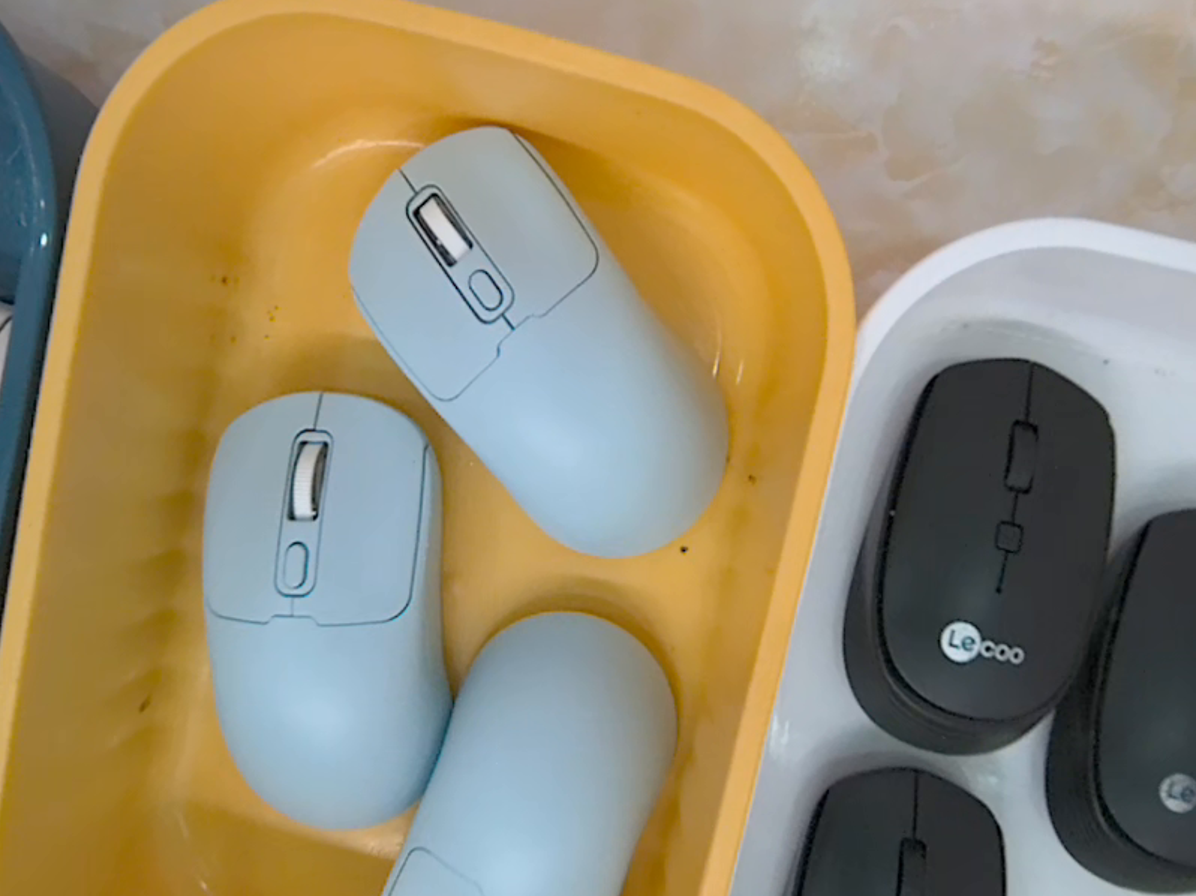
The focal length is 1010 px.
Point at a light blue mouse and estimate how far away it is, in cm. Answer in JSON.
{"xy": [321, 486], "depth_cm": 24.4}
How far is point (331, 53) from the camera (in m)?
0.219
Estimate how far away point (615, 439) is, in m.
0.237
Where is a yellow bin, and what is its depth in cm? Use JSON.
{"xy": [141, 872], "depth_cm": 27.5}
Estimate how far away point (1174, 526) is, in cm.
26.1
